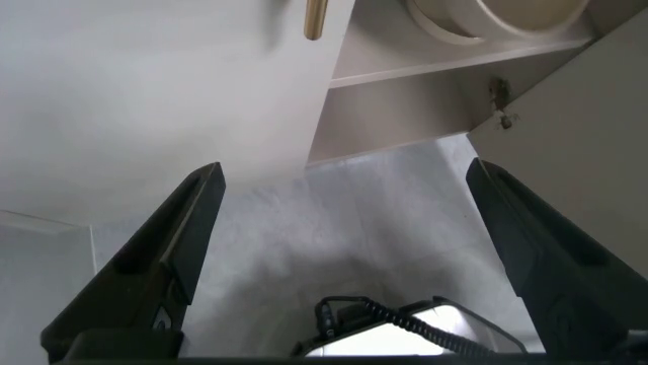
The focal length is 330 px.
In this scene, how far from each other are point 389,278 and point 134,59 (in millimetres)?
657

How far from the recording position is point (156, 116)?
29.5 cm

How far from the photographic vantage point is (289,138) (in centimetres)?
44.8

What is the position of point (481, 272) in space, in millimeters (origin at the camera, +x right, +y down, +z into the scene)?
(372, 199, 774)

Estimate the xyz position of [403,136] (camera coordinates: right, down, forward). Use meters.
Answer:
(0.175, -0.111, 0.723)

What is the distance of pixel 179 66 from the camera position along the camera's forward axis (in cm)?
24.0

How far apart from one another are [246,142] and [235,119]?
0.240 feet

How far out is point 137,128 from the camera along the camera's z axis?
1.007 ft

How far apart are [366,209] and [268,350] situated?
1.197 feet

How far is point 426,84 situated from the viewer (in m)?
0.73

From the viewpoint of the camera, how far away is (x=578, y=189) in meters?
0.54

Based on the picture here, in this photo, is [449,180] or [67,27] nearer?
[67,27]

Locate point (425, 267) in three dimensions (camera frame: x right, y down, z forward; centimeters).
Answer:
(23.6, 18.3, 75.9)

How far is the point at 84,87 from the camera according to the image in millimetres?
231

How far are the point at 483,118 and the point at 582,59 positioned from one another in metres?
0.23

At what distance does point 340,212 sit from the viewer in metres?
0.76

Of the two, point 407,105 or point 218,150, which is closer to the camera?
point 218,150

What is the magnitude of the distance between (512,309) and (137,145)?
0.83 m

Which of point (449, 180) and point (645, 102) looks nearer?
point (645, 102)

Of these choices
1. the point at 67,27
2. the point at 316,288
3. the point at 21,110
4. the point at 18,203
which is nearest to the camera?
the point at 67,27

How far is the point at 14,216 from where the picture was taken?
16.77 inches

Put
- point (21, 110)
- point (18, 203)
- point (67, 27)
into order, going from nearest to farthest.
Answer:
point (67, 27), point (21, 110), point (18, 203)
